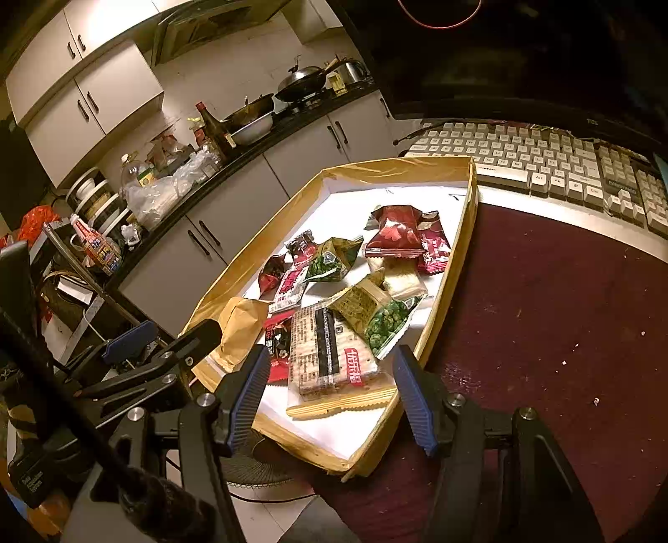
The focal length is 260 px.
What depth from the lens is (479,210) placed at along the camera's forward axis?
24.2 centimetres

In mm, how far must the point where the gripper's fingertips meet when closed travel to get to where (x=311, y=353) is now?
58

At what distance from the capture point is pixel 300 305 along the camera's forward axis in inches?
9.80

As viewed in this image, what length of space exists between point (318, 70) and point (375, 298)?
1.454 meters

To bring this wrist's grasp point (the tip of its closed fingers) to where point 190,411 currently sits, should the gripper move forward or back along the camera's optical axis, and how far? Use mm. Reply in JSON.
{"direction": "back", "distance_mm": 61}

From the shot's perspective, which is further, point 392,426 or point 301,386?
point 301,386

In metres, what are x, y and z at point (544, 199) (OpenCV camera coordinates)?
(0.236, -0.092, 0.202)

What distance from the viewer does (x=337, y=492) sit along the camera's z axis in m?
0.128

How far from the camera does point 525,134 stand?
0.762 feet

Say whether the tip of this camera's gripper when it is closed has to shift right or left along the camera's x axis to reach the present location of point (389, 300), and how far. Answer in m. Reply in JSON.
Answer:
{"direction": "right", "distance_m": 0.035}

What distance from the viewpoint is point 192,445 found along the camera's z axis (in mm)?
54

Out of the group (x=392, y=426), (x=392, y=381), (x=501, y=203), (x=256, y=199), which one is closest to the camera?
(x=392, y=426)

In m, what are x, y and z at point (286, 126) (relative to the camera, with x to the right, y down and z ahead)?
(-0.188, -0.648, 0.919)

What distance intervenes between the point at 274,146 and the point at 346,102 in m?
0.471

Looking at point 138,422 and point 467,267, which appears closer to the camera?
point 138,422

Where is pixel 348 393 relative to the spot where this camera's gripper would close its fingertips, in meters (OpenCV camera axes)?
(0.010, 0.037, 0.030)

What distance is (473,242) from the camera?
22.0 centimetres

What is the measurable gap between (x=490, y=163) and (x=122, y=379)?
1.257 ft

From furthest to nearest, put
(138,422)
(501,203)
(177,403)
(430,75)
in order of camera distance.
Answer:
(430,75), (501,203), (177,403), (138,422)

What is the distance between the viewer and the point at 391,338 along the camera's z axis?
0.155m

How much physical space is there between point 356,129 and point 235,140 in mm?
614

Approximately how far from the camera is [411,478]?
0.388 feet

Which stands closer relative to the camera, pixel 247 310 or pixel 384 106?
pixel 247 310

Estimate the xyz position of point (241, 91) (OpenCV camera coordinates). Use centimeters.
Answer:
(-52.7, -111.5, 113.0)

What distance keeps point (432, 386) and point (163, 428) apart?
9.8cm

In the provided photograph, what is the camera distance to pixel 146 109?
745mm
